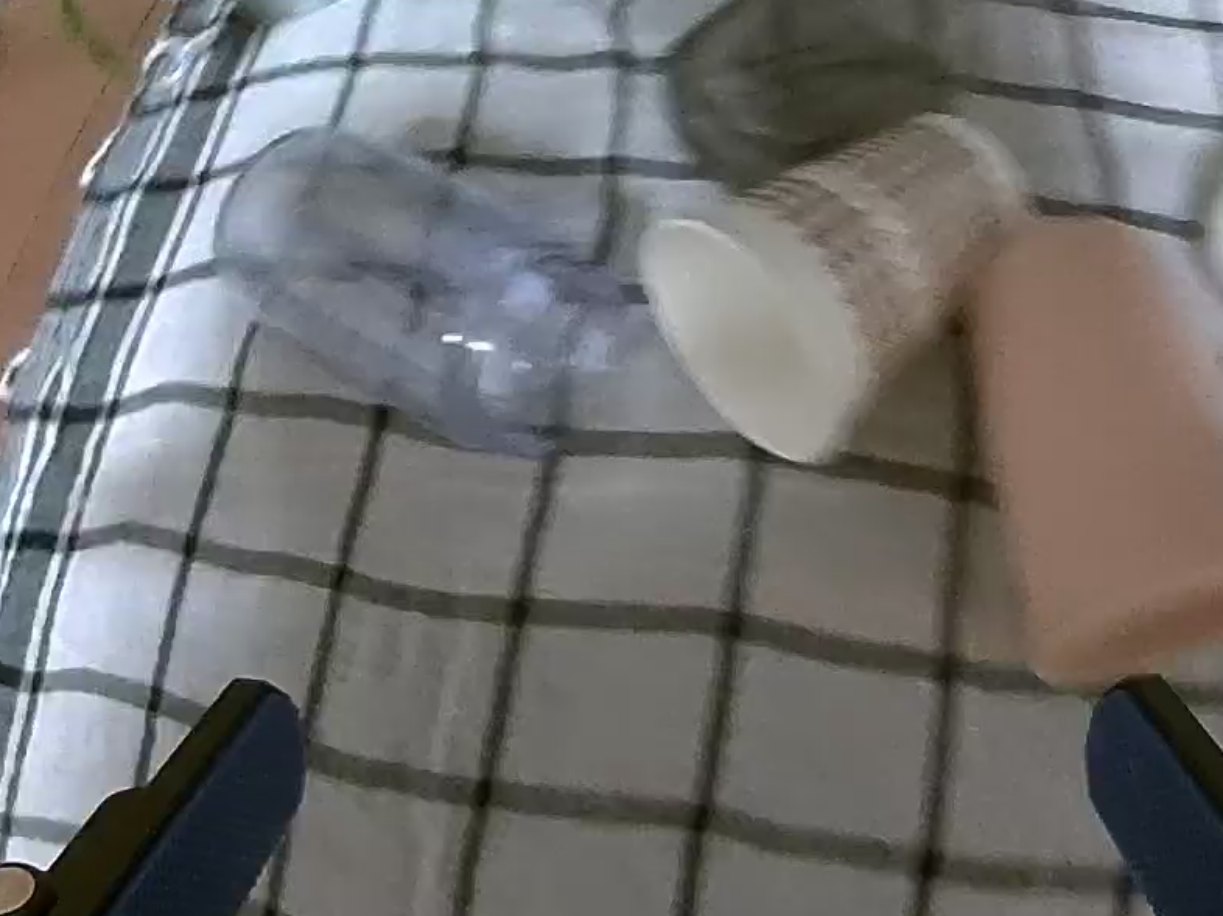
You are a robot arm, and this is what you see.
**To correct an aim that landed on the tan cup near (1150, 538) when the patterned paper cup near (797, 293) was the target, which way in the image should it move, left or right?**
Left

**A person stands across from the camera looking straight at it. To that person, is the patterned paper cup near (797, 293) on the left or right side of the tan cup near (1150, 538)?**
Right

